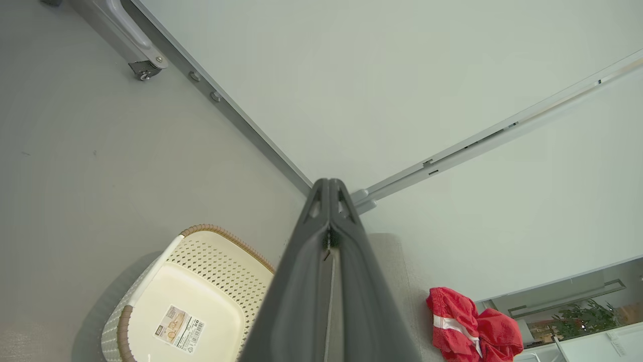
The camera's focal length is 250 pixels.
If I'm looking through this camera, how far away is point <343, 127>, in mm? roughly 882 millimetres
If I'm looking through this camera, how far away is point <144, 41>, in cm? roughly 64.1 centimetres
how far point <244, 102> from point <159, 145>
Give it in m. roughly 0.329 metres
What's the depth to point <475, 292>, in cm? roughly 138.0 centimetres
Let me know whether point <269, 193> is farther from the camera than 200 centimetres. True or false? false
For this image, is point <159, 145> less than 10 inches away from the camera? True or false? false
